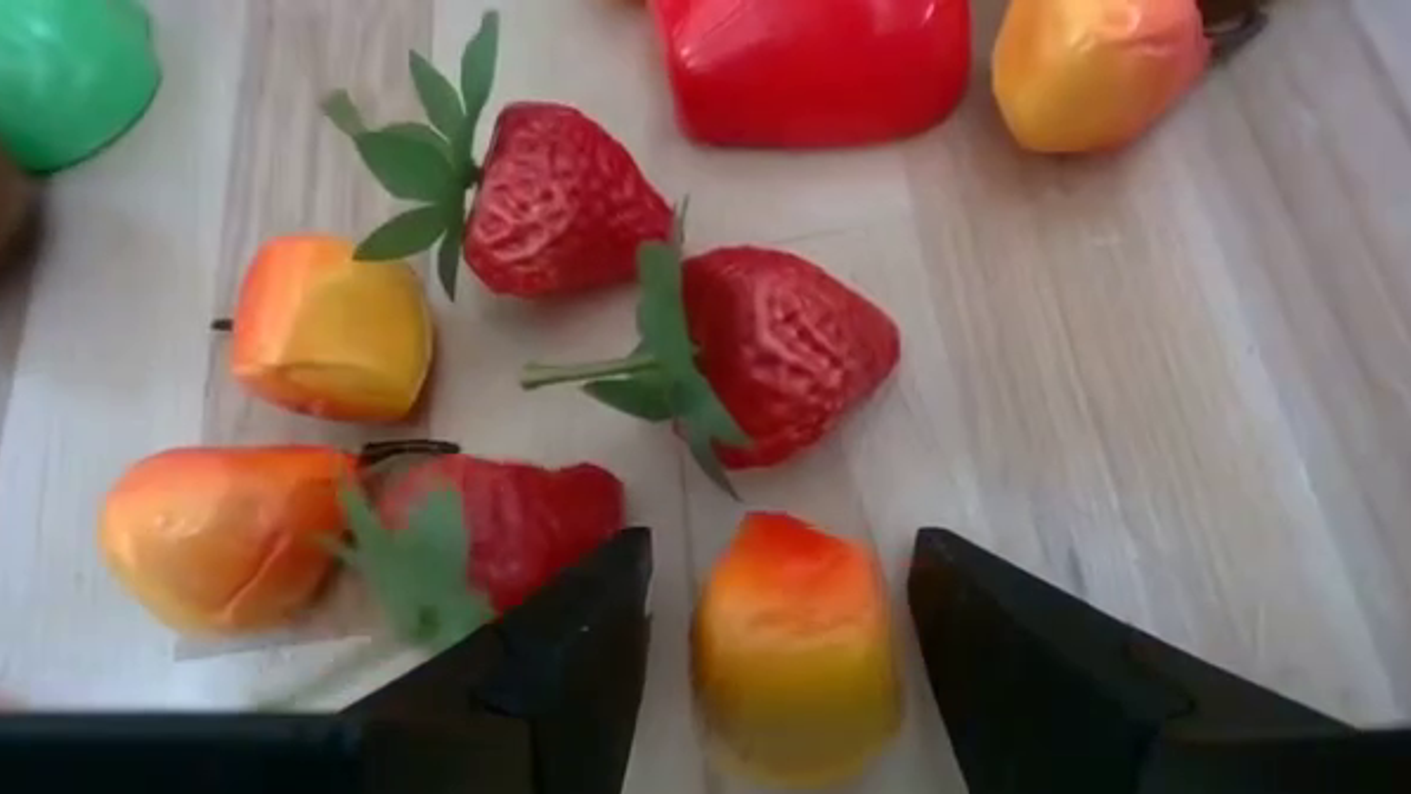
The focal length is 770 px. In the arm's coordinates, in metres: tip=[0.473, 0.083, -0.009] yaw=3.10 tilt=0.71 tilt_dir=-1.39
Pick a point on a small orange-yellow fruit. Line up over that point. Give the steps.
Small orange-yellow fruit: pixel (795, 643)
Going straight down, the gripper lands at: (786, 557)
Gap right in the image: about 0.003 m
Gap up in the image: about -0.013 m
Image right, in the arm's axes = (cos(yaw), sin(yaw)) = (cos(3.10), sin(3.10)) = (-0.999, 0.042)
Image up, in the arm's axes = (-sin(yaw), cos(yaw)) = (-0.042, -0.999)
Move = gap right * image right + gap up * image up = 0.003 * (-0.999, 0.042) + (-0.013) * (-0.042, -0.999) = (-0.002, 0.013) m
New position = tip + move = (0.473, 0.083) + (-0.002, 0.013) = (0.471, 0.096) m
Length of the move = sqrt((-0.002)^2 + 0.013^2) = 0.013 m
Already lined up (within 0.02 m)? 0.013 < 0.02, so yes
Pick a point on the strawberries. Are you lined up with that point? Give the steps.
Strawberries: pixel (759, 353)
Going straight down, the gripper lands at: (786, 557)
Gap right in the image: about -0.001 m
Gap up in the image: about 0.022 m
Image right, in the arm's axes = (cos(yaw), sin(yaw)) = (cos(3.10), sin(3.10)) = (-0.999, 0.042)
Image up, in the arm's axes = (-sin(yaw), cos(yaw)) = (-0.042, -0.999)
Move = gap right * image right + gap up * image up = -0.001 * (-0.999, 0.042) + 0.022 * (-0.042, -0.999) = (0.000, -0.022) m
New position = tip + move = (0.473, 0.083) + (0.000, -0.022) = (0.473, 0.061) m
Length of the move = sqrt(0.000^2 + (-0.022)^2) = 0.022 m
Lined up (within 0.02 m)? 0.022 >= 0.02, so no
